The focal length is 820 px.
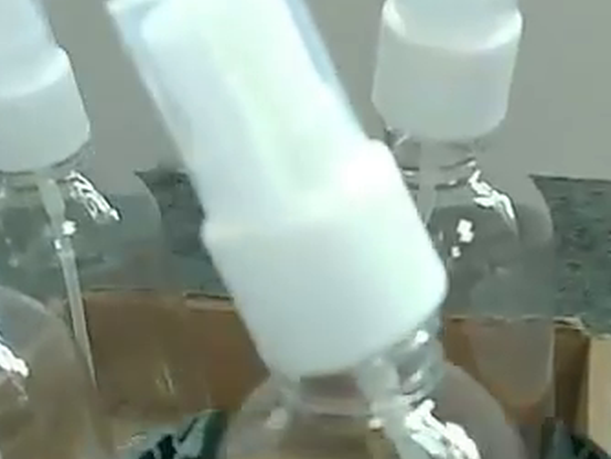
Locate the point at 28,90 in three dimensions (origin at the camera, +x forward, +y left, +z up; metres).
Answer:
(0.157, 0.052, 0.026)

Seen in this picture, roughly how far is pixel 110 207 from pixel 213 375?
77 millimetres

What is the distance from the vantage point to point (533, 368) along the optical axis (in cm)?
16.5

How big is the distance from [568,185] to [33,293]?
9.27 inches

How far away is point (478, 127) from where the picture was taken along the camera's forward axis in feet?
0.45

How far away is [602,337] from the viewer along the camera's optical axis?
191mm

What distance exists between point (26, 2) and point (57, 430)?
7.7cm

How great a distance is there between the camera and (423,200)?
0.15 m

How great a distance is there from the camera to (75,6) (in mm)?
383

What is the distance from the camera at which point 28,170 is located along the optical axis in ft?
0.54

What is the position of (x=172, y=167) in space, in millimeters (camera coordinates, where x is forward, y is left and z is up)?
(409, 65, 30)

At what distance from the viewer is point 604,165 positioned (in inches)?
13.23

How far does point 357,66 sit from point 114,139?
0.13 metres

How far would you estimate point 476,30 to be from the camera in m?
0.13

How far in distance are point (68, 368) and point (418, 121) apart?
74 millimetres

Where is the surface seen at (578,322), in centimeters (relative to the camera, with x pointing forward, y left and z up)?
(19.6, -6.6, -2.2)

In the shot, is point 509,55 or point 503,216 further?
point 503,216

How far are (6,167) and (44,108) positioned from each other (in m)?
0.01

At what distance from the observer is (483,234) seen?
15.1 centimetres
